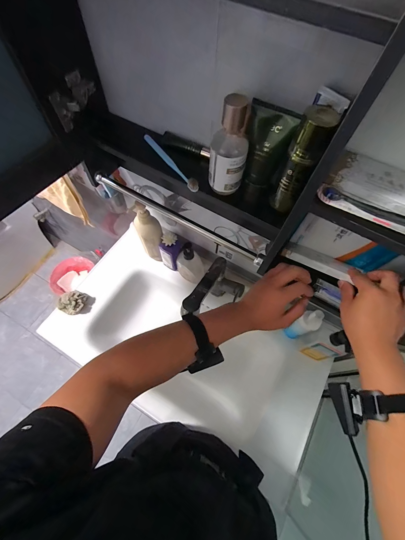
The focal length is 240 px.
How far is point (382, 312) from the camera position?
0.36 m

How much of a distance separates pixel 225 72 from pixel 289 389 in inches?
28.59

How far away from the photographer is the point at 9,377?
139.8 centimetres

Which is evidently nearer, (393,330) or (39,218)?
(393,330)

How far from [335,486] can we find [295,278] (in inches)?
28.49

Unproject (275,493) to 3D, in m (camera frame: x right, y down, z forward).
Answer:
(0.172, 0.527, 0.569)

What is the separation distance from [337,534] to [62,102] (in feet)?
3.90

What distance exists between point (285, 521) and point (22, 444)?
88.6 centimetres

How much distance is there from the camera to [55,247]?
1.68 meters

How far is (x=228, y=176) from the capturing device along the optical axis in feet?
1.27

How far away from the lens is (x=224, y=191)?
419 millimetres

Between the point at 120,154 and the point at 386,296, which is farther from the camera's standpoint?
the point at 120,154

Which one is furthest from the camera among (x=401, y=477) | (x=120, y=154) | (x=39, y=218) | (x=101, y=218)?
(x=101, y=218)

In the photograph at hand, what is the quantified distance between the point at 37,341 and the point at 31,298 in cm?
27.6

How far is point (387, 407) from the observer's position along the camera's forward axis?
315 millimetres

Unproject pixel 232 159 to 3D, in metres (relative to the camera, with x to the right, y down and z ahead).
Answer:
(0.046, -0.166, 0.362)

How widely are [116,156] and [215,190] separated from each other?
304mm

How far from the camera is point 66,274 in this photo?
1.38 meters

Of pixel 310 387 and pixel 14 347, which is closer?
pixel 310 387

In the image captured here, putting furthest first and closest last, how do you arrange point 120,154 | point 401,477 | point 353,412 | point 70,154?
point 120,154 > point 70,154 > point 353,412 > point 401,477

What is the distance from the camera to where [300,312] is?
0.42m

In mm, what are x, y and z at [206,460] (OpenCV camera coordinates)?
(7, 321, 406)

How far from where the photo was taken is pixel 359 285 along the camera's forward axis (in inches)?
15.70
